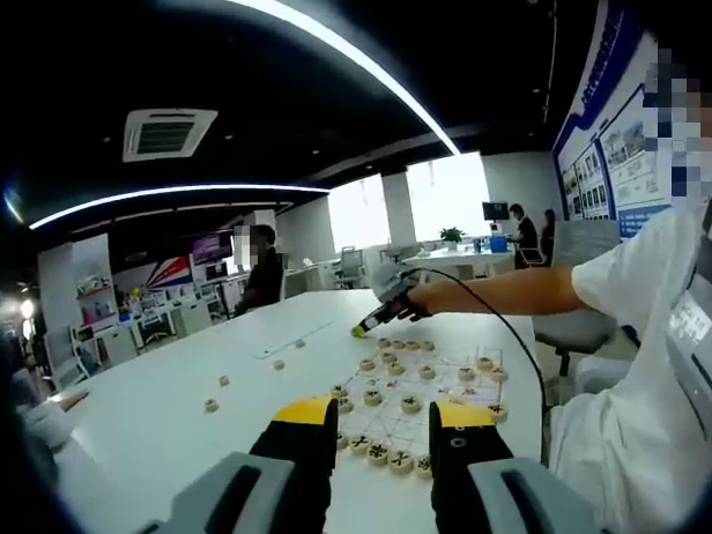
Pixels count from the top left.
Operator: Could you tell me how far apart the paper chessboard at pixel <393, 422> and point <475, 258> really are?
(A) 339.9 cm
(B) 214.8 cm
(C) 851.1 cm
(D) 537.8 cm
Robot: B
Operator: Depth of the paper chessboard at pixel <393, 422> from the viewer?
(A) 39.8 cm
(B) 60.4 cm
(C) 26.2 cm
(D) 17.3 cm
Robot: C
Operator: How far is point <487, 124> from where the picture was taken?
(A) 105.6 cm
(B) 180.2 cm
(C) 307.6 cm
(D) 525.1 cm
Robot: C
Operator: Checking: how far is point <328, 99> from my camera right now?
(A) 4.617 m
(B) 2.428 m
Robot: B
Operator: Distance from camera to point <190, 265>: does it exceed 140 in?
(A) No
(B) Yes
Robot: B
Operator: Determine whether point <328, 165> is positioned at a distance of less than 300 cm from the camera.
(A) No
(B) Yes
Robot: A
